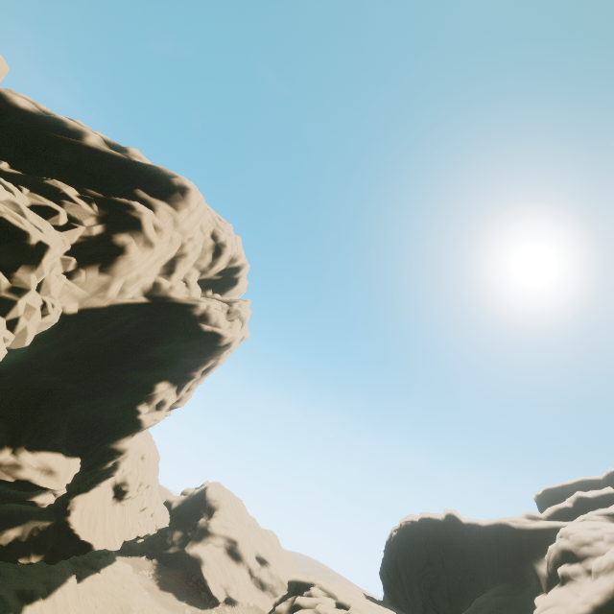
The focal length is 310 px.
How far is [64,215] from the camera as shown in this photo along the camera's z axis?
62.0ft

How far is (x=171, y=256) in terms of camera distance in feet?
92.8

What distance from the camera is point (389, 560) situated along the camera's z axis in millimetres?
45281

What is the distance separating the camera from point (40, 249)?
14.8 m

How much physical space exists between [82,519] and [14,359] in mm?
19840

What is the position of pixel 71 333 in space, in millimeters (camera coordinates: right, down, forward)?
(-18928, 2120, 24672)

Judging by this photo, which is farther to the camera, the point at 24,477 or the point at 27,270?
the point at 24,477

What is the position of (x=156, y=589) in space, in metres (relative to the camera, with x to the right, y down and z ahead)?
(-31.45, 59.19, 64.31)

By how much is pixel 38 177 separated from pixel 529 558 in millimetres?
55810

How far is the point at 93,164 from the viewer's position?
22734 mm

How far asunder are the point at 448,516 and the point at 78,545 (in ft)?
144

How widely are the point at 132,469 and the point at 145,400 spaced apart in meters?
14.9

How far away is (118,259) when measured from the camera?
2245 centimetres

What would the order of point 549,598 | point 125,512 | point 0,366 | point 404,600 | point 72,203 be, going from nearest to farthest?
point 72,203 < point 0,366 < point 549,598 < point 125,512 < point 404,600

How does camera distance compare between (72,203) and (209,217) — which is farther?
(209,217)

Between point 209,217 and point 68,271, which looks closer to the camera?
point 68,271

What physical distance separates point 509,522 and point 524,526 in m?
1.40

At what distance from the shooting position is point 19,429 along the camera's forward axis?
25.5 metres

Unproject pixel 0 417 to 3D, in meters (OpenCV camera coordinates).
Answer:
(-24.66, 8.92, 24.70)

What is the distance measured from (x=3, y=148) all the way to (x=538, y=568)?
56.2m

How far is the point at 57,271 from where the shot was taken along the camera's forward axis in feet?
63.2

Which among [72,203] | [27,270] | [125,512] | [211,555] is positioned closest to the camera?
[27,270]

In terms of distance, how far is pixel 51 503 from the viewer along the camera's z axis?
30.1 metres
